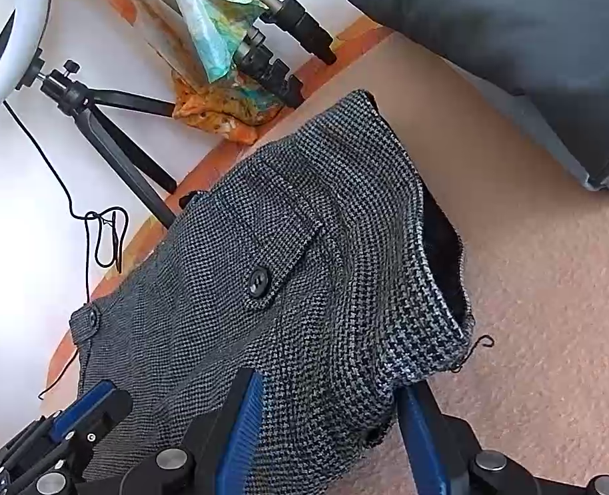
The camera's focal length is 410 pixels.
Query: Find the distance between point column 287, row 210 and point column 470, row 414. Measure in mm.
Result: 142
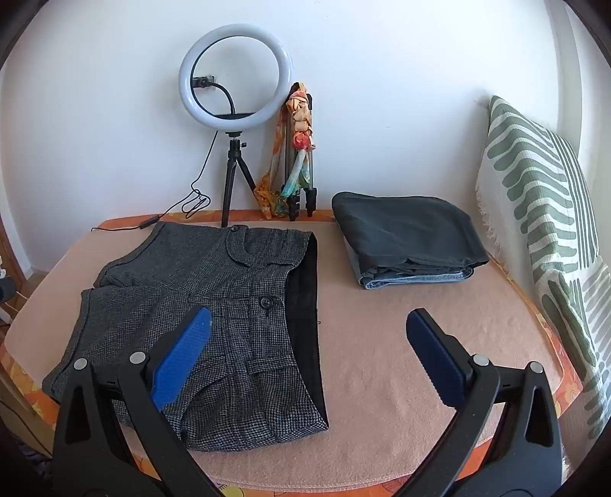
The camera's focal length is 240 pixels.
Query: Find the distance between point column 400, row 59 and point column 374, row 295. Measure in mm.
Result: 558
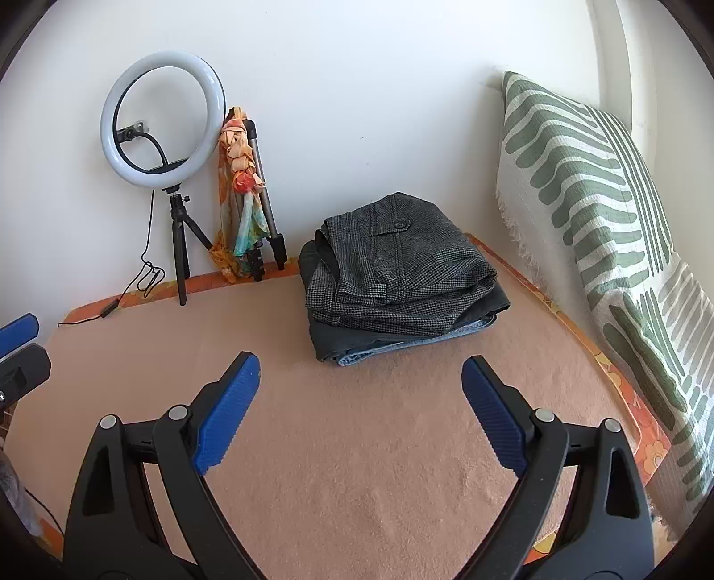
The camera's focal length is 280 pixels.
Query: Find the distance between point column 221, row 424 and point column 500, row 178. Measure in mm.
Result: 616
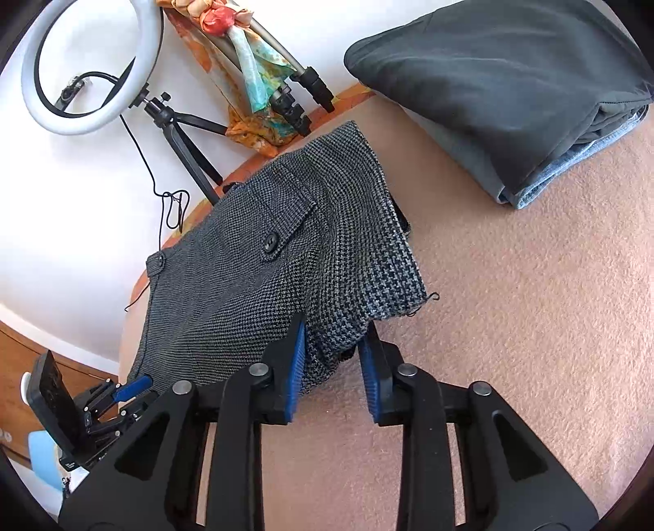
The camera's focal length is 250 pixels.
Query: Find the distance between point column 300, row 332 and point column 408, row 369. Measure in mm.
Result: 48
